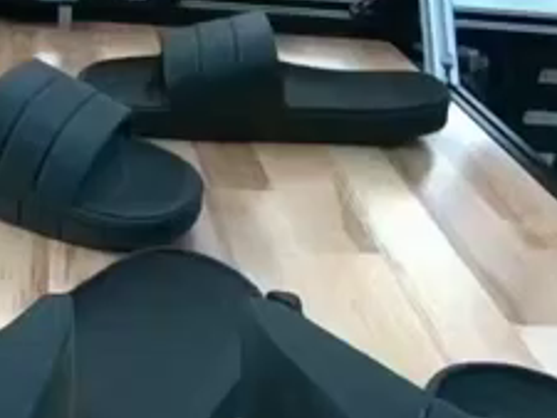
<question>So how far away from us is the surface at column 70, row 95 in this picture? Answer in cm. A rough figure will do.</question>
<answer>About 42 cm</answer>
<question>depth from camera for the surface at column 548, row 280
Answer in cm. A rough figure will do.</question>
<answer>About 47 cm</answer>
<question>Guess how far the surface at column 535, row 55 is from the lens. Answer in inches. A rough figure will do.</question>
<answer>About 34 in</answer>
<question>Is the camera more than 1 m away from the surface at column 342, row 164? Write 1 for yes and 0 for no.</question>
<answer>0</answer>
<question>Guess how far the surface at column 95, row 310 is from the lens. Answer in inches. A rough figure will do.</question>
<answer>About 13 in</answer>
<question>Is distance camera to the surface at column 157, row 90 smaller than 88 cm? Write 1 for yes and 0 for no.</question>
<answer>1</answer>
